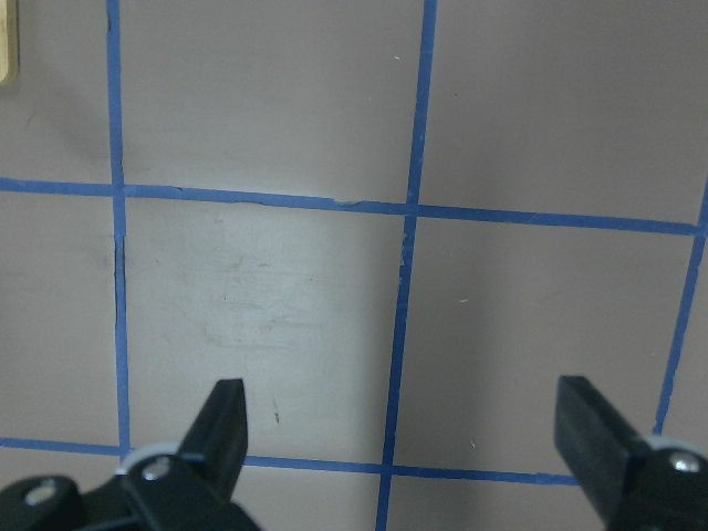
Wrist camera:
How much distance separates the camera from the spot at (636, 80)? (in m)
0.402 m

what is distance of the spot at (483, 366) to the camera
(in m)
0.452 m

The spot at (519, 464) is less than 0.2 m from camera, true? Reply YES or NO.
NO

